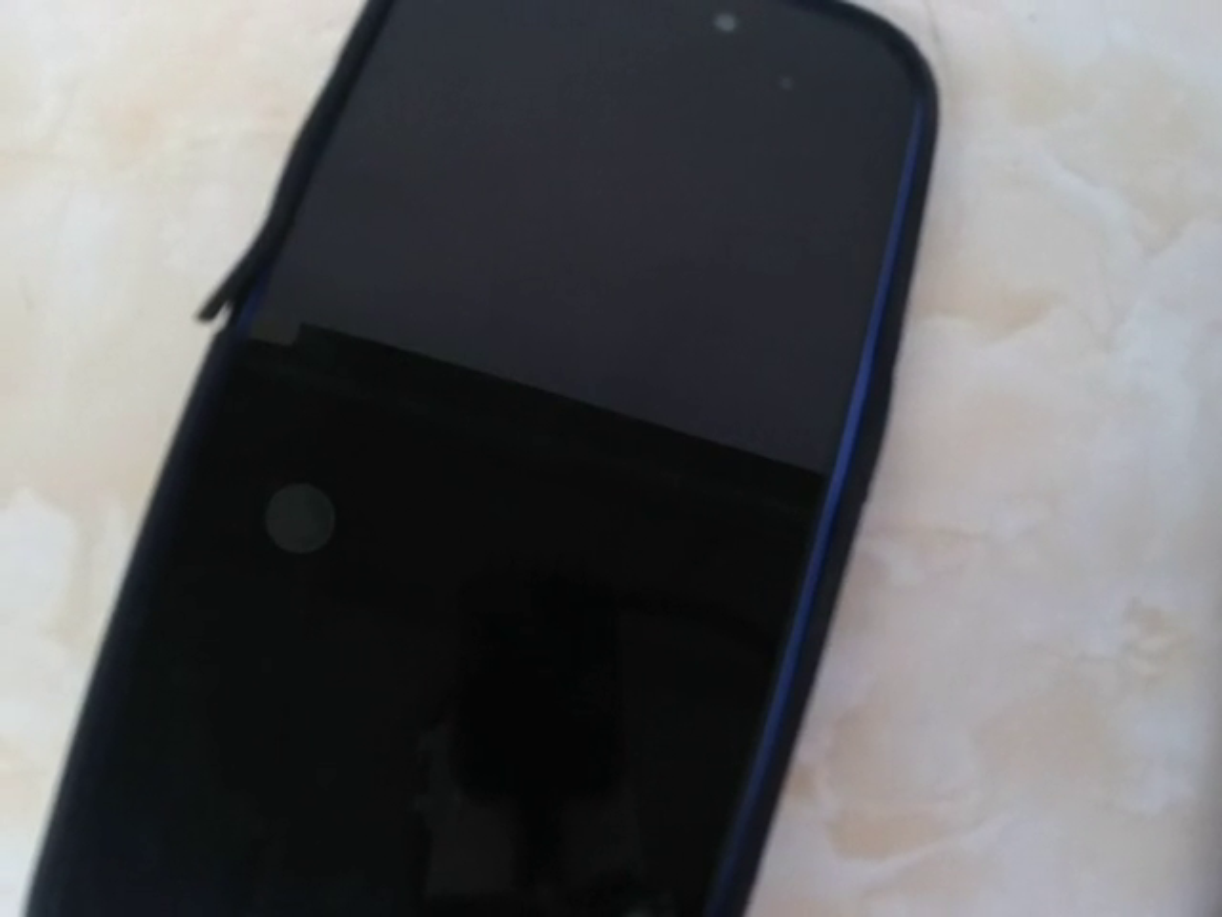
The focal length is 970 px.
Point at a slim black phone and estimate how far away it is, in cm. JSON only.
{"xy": [464, 640], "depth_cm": 10.5}
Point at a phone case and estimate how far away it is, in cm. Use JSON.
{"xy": [235, 295], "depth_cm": 11.3}
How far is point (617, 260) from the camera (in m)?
0.112
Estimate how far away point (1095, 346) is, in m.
0.126
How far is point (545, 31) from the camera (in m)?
0.118
